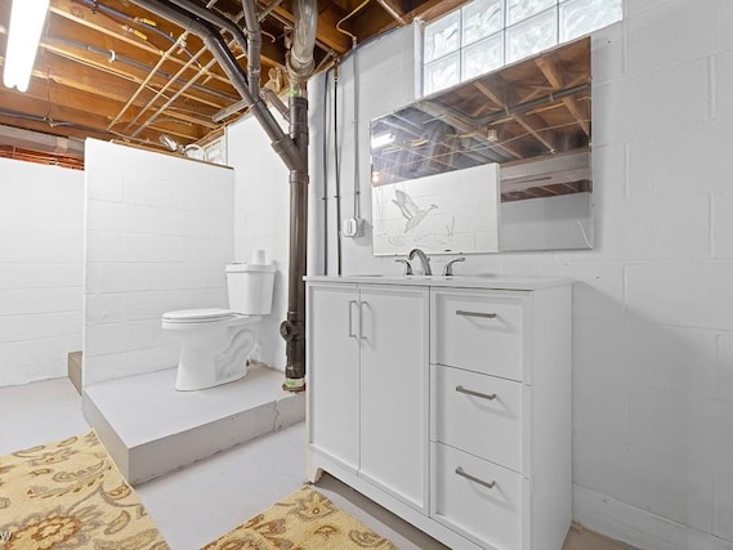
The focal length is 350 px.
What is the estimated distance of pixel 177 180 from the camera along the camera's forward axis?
2.86 metres

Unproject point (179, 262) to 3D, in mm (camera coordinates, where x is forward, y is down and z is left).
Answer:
(2899, -109, 1582)

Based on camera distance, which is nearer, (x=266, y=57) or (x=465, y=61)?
(x=465, y=61)

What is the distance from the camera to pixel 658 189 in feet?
4.10

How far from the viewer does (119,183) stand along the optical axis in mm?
2563

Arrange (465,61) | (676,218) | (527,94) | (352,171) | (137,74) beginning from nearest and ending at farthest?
1. (676,218)
2. (527,94)
3. (465,61)
4. (352,171)
5. (137,74)

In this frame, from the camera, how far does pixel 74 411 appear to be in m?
2.37

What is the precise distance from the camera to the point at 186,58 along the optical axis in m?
2.49

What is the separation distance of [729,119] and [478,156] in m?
0.80

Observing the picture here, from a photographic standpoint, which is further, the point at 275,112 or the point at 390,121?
the point at 275,112

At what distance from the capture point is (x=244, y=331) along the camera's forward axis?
261 centimetres

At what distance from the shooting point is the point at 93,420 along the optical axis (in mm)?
2118

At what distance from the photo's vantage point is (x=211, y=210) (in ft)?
10.1

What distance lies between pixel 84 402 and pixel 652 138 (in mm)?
3376

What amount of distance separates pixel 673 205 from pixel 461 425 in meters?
1.03

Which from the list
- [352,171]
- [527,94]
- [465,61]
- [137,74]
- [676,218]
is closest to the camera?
[676,218]

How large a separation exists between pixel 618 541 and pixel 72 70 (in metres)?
4.33

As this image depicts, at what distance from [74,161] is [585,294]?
5148 millimetres

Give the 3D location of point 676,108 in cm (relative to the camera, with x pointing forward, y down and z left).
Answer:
(122, -56, -104)

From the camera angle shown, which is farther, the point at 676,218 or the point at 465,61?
the point at 465,61

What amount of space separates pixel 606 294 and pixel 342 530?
53.0 inches

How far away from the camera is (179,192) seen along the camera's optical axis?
2.88 meters

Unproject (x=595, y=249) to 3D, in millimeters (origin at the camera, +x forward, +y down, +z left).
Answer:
(1361, -98, -863)
